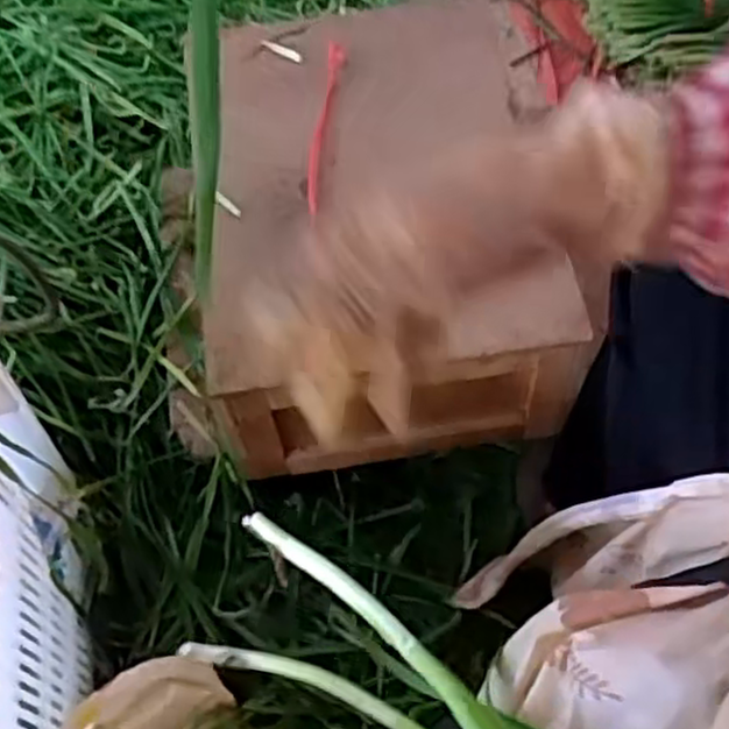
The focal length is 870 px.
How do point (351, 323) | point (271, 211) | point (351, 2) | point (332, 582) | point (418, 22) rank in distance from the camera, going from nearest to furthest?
1. point (332, 582)
2. point (351, 323)
3. point (271, 211)
4. point (418, 22)
5. point (351, 2)

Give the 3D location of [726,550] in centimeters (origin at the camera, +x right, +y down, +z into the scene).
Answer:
(19.2, 10.0, 44.6)

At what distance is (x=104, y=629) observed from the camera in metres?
0.667

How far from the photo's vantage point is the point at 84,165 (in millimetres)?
860

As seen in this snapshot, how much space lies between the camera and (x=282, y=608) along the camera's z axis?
730 mm

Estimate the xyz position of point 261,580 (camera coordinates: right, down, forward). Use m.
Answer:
(-0.087, 0.186, 0.727)

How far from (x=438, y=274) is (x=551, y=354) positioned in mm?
319

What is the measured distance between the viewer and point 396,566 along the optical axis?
0.738 m

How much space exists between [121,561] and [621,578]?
425mm

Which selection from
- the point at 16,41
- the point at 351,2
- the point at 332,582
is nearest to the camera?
the point at 332,582

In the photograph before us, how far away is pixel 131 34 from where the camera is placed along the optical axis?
36.46 inches

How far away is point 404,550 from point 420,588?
1.54 inches

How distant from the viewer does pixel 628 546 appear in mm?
521

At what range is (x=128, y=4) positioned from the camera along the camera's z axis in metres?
0.942

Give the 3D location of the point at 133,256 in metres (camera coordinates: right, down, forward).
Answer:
(-0.210, -0.093, 0.825)

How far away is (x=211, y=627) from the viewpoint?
69.8 cm

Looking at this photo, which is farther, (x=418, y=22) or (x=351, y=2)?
(x=351, y=2)

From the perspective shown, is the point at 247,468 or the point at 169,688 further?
the point at 247,468

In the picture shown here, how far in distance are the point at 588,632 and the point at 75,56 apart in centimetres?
76.0

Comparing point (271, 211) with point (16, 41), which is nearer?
point (271, 211)

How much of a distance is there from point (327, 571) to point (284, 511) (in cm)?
51.2

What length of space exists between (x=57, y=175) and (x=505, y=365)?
490mm

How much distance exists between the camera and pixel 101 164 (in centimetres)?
86.0
